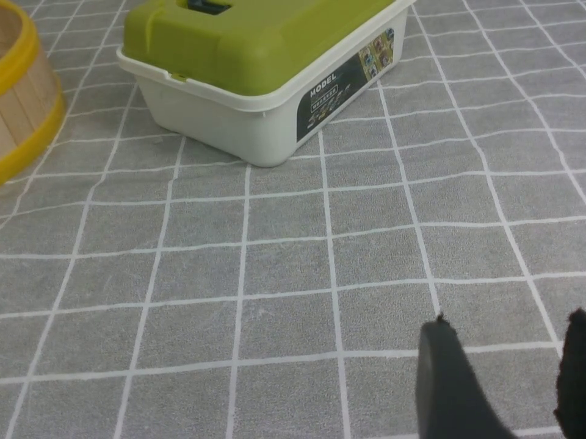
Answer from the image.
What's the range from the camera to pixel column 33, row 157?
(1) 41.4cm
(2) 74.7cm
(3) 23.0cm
1
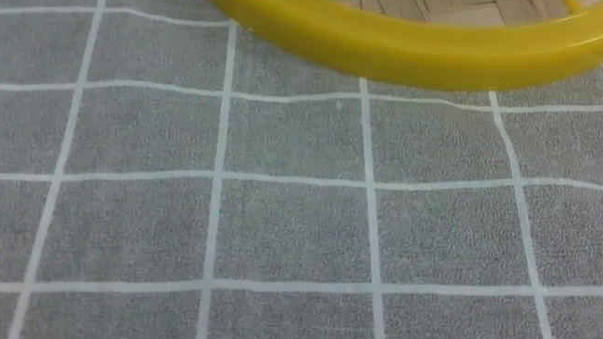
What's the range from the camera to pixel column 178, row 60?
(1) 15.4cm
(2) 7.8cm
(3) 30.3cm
3
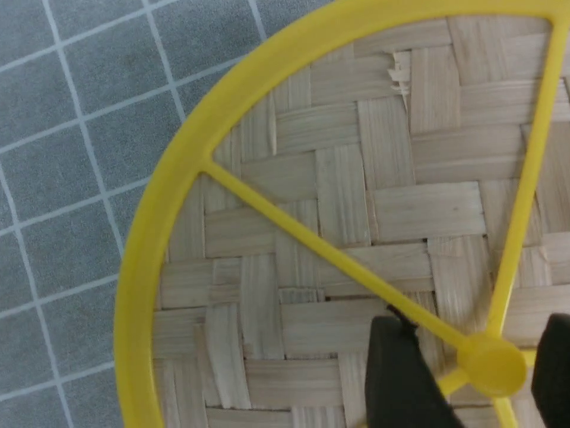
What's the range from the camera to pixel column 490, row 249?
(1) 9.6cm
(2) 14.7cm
2
